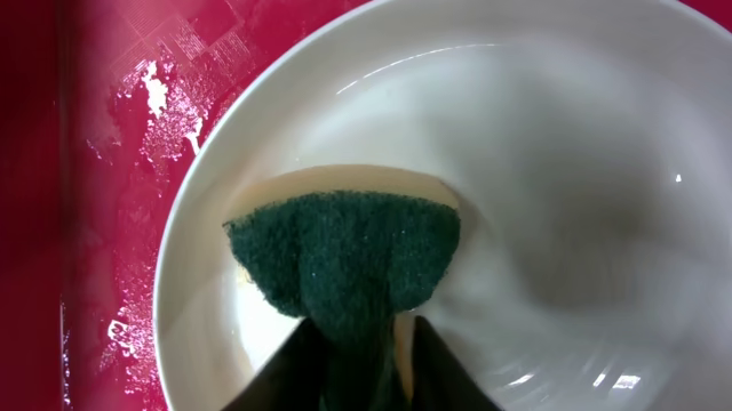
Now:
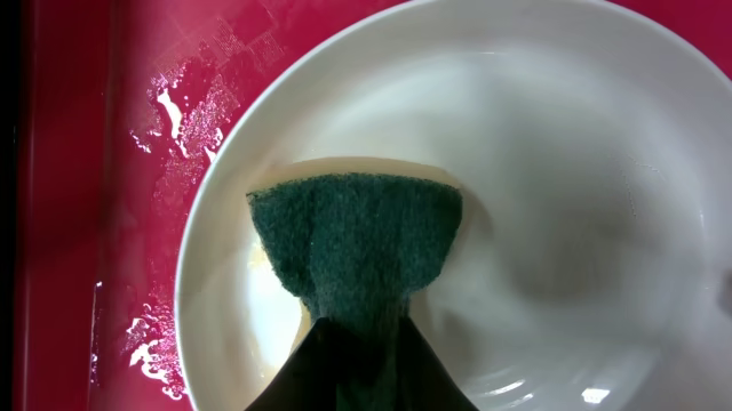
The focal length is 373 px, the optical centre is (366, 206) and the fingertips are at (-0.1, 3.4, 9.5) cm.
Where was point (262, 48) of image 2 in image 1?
[227, 49]
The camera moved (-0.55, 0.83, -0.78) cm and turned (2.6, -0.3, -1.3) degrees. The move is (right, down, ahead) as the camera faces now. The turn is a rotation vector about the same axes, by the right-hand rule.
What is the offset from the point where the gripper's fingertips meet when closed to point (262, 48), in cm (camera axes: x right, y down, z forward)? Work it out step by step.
Same point in image 1: (227, 49)
Lens distortion: small
With the camera's turn undone = (227, 49) rotated by (-2.6, 0.3, 1.3) degrees = (235, 66)
Disparity in x = 235 - 262 = -27 px
Pixels from centre = 235 - 366 = -131 px
Depth = (focal length · move right - pixels from centre · move ahead) / disparity = (373 · (-0.55) - (-131) · (-0.78)) / (-27) = (-205.15 - 102.18) / (-27) = -307.33 / (-27) = 11.4 cm
Right of the camera = (x - centre x) · depth / focal length = (262 - 366) · 11.4 / 373 = -3.2 cm
Down from the camera = (y - centre y) · depth / focal length = (48 - 206) · 11.4 / 373 = -4.8 cm
From the fingertips = (right, down, depth) - fingertips = (-3.2, -4.8, 11.4) - (-0.1, 3.4, 9.5) = (-3.1, -8.2, 1.9) cm
Would the fingertips close on that exact spot? no
